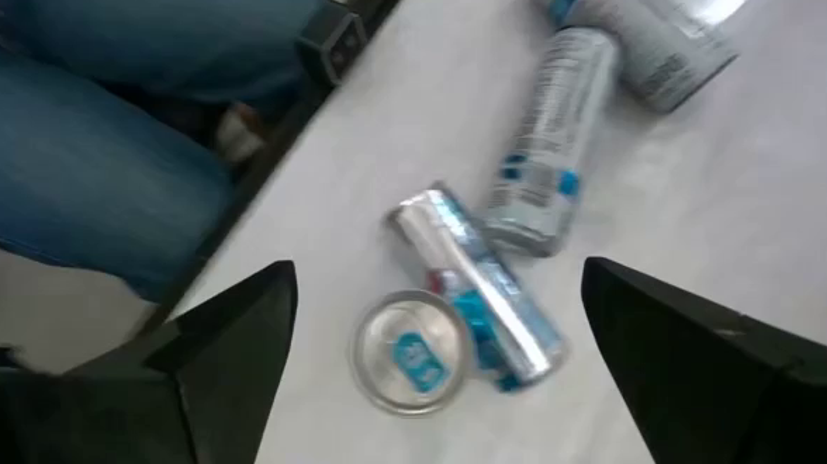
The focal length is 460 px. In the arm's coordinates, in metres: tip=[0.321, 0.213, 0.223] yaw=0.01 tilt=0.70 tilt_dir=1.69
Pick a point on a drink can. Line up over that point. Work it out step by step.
Drink can: at (533, 198)
Spot straight below the gripper: (435, 324)
Error right in the image ≈ 0.064 m
Error up in the image ≈ 0.082 m
Image right, in the arm's axes = (cos(yaw), sin(yaw)) = (cos(0.01), sin(0.01)) = (1.000, 0.010)
Image up, in the arm's axes = (-sin(yaw), cos(yaw)) = (-0.010, 1.000)
Move = error right * image right + error up * image up = 0.064 * (1.000, 0.010) + 0.082 * (-0.010, 1.000) = (0.063, 0.083) m
Goal = tip + move = (0.321, 0.213) + (0.063, 0.083) = (0.384, 0.296) m
Distance to move = sqrt(0.063^2 + 0.083^2) = 0.104 m
Already lined up (within 0.02 m)? 0.104 >= 0.02, so no
